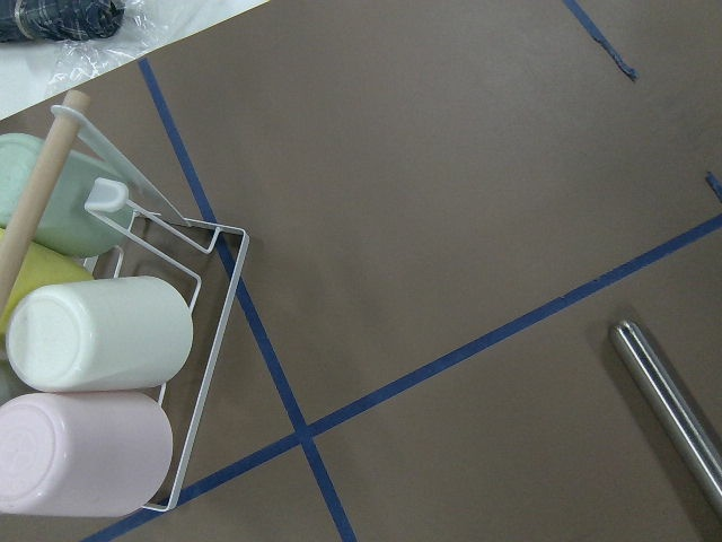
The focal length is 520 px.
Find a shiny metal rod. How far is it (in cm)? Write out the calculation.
Position in the image: (658, 384)
Endpoints: (664, 424), (690, 408)
Size in pixels = √((690 - 664)² + (424 - 408)²) = 31 px
Physical size ≈ 2.2 cm
Distance from the camera = focal length × physical size / size in pixels = 520 × 2.2 / 31 = 36.9 cm
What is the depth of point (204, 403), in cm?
41.5
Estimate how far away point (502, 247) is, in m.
0.44
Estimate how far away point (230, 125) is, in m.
0.49
